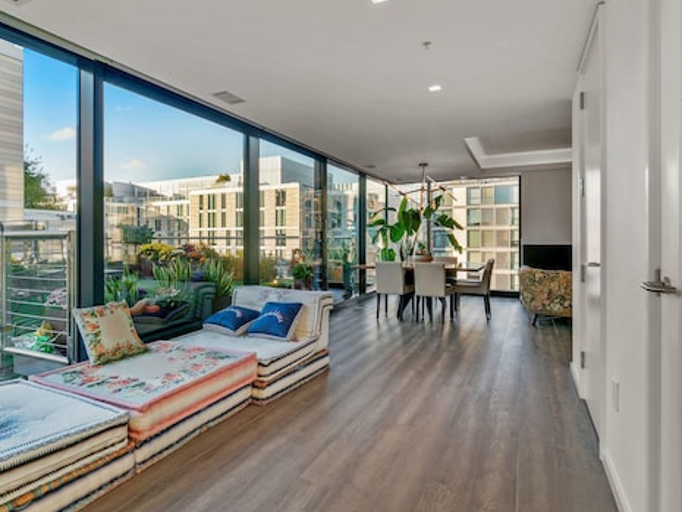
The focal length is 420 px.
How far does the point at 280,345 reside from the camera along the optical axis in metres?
3.39

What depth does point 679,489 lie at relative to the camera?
1295 millimetres

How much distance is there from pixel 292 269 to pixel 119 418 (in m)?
3.84

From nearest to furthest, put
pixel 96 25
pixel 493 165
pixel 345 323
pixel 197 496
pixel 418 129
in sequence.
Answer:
1. pixel 197 496
2. pixel 96 25
3. pixel 418 129
4. pixel 345 323
5. pixel 493 165

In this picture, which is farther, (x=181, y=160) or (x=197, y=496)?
(x=181, y=160)

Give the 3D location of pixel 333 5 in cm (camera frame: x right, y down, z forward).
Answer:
(-4, -139, 226)

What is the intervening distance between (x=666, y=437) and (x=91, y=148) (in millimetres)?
3616

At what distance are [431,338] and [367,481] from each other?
309cm

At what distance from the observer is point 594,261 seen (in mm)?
2673

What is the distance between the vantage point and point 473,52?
2864 millimetres

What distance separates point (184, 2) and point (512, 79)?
8.35ft

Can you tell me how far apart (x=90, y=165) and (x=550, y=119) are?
14.9ft

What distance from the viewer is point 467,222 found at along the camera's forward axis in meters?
8.84

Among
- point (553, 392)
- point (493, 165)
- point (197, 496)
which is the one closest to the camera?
point (197, 496)

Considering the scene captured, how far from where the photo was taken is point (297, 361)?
3.41 metres

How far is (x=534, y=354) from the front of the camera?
4.36 meters

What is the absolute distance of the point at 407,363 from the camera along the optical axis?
405cm

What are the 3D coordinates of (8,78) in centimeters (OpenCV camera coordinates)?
(-221, -118, 265)

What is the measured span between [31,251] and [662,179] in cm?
350

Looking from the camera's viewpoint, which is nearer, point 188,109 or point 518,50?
point 518,50

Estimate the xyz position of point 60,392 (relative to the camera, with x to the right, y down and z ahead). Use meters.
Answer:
(-1.56, 0.76, 2.29)

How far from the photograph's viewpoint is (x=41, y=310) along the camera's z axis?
2902 millimetres

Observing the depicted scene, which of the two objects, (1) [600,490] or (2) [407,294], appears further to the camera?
(2) [407,294]
